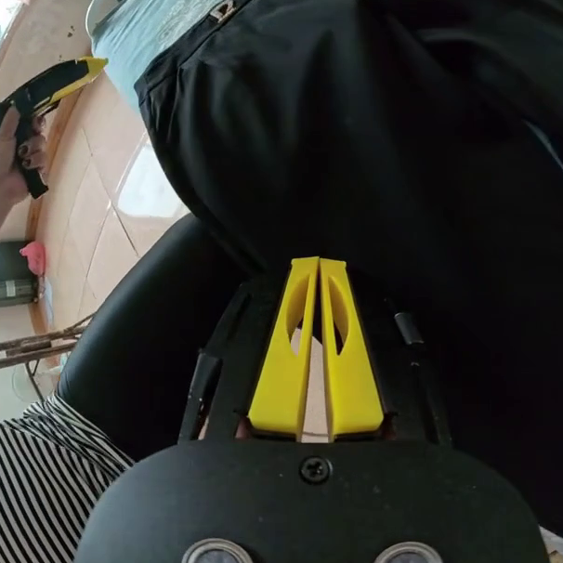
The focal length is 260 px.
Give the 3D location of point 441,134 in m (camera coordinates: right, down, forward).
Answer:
(0.121, -0.115, 0.157)

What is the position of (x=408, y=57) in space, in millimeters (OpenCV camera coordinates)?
(97, -183, 147)

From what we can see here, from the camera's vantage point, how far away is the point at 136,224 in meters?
1.583

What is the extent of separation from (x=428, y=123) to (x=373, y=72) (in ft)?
0.203

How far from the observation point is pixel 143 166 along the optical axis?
1561 millimetres

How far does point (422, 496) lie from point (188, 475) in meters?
0.048

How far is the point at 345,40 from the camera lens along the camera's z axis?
15.7cm

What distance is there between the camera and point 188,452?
0.163 feet

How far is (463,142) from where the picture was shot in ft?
0.498

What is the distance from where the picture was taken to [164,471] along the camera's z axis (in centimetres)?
4.6

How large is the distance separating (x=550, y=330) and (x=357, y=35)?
0.302 m

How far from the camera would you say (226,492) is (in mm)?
43

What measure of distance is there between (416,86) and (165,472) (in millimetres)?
260

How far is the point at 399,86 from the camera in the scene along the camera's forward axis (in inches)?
6.26

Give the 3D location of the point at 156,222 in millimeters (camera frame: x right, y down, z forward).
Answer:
(-769, -348, 1489)

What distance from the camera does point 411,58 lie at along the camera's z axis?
14.7cm
